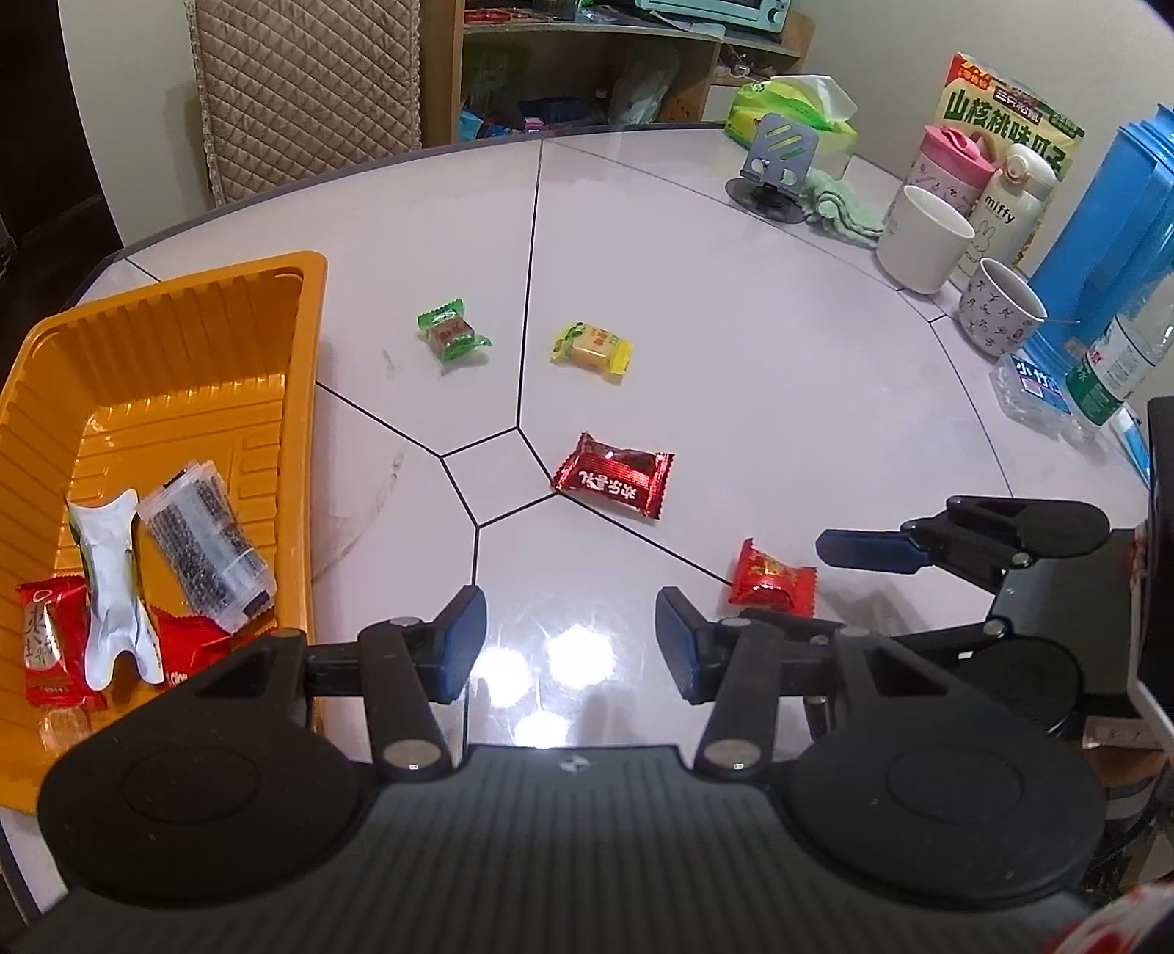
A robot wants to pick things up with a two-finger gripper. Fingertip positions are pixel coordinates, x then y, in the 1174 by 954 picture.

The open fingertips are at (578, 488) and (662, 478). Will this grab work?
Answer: No

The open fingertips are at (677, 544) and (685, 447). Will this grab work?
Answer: No

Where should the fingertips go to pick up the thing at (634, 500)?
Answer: [[598, 521], [619, 444]]

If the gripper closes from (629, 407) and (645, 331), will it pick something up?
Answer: No

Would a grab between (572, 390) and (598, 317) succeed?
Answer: Yes

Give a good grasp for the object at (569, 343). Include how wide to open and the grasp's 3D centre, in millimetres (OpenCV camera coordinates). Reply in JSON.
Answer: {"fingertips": [[577, 391], [605, 319]], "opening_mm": 67, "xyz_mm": [12, -67, 326]}

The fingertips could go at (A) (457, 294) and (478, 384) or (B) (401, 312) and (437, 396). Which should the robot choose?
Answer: A

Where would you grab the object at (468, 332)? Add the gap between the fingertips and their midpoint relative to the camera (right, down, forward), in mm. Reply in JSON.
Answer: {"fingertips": [[417, 354], [485, 329]], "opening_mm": 45, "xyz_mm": [-73, -73, 317]}

